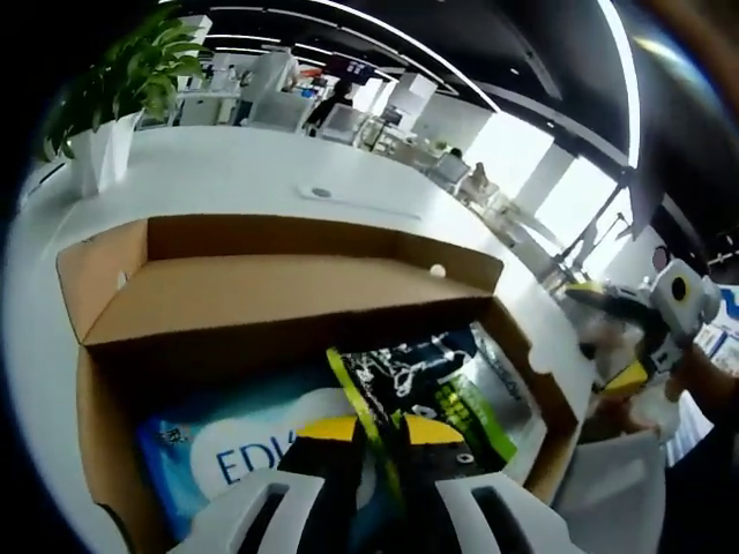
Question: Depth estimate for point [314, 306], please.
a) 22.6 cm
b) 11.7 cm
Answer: b

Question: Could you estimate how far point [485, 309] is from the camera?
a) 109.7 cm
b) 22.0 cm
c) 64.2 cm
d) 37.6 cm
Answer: b

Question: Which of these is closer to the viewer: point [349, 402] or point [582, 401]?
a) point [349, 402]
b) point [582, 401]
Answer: a

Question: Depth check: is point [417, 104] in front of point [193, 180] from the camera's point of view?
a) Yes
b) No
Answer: b

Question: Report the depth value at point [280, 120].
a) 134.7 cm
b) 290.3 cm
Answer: a

